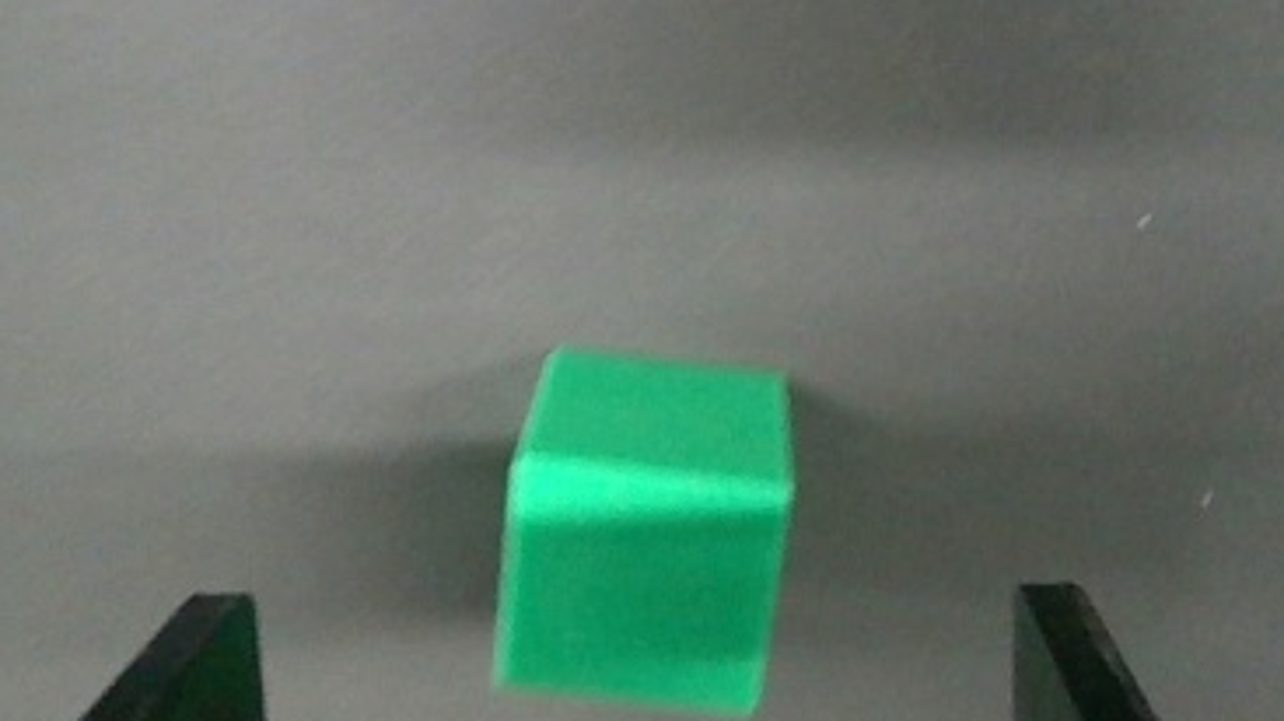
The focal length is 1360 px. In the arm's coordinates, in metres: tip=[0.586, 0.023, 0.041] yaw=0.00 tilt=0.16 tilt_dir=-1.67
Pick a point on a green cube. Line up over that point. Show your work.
Green cube: pixel (645, 530)
Spot straight below the gripper: (647, 650)
Offset right in the picture ≈ 0.001 m
Offset up in the picture ≈ 0.017 m
Picture right, in the arm's axes = (cos(yaw), sin(yaw)) = (cos(0.00), sin(0.00)) = (1.000, 0.000)
Picture up, in the arm's axes = (-sin(yaw), cos(yaw)) = (0.000, 1.000)
Move = offset right × picture right + offset up × picture up = 0.001 × (1.000, 0.000) + 0.017 × (0.000, 1.000) = (0.001, 0.017) m
Target = tip + move = (0.586, 0.023) + (0.001, 0.017) = (0.587, 0.040) m
Length of the move = √(0.001² + 0.017²) = 0.017 m
Lined up to begin with (within 0.02 m)? 0.017 < 0.02, so yes
